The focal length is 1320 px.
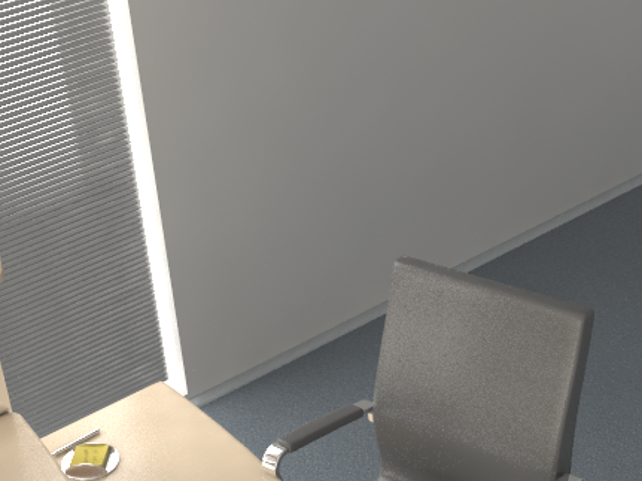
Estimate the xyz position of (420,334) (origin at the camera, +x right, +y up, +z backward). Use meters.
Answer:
(0.23, -0.21, -2.99)

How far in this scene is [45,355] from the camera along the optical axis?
159 inches

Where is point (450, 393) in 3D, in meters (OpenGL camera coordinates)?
(0.29, -0.34, -2.96)

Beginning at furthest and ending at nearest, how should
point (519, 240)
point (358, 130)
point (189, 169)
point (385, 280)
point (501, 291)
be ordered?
1. point (519, 240)
2. point (385, 280)
3. point (358, 130)
4. point (189, 169)
5. point (501, 291)

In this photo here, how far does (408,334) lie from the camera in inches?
119

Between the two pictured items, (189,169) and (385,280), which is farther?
(385,280)

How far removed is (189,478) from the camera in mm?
2871

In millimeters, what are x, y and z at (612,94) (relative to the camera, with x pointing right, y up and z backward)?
(1162, 579, -5321)

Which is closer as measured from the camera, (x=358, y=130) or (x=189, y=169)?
(x=189, y=169)

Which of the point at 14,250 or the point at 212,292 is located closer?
the point at 14,250

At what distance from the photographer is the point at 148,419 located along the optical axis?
3082 millimetres

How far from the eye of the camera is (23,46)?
365cm

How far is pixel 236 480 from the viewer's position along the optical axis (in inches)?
112

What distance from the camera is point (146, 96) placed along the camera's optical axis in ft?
12.8

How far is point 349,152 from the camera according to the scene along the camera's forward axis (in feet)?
14.7

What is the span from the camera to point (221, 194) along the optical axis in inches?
165

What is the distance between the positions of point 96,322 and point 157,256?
0.93ft

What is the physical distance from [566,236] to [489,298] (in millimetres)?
2455

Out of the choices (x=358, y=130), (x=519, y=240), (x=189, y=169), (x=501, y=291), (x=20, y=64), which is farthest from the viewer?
(x=519, y=240)

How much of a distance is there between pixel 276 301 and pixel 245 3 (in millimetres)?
1044

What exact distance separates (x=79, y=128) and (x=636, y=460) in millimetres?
1931

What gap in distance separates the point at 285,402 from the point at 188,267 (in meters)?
0.57

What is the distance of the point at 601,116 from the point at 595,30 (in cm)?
38
